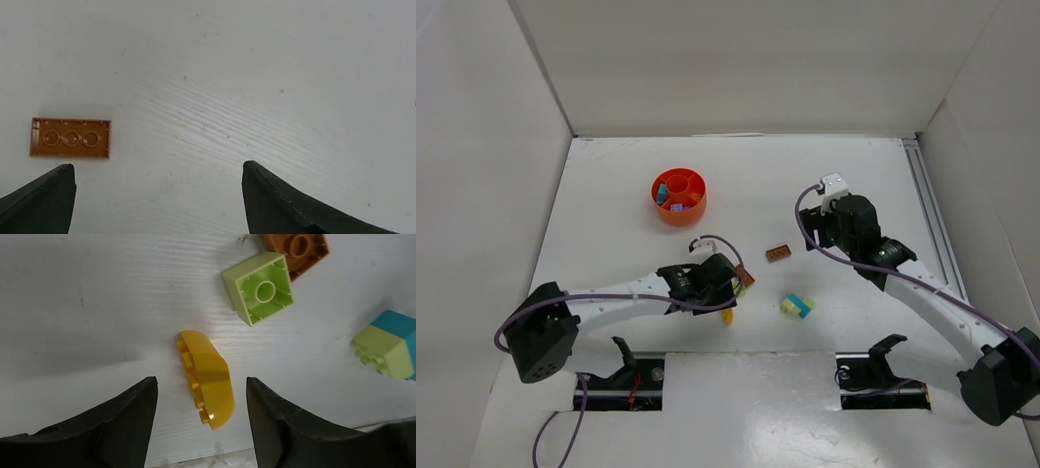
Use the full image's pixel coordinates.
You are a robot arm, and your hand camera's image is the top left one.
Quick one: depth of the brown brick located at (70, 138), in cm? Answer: Maybe 29.5 centimetres.
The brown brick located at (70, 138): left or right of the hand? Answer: Should be left.
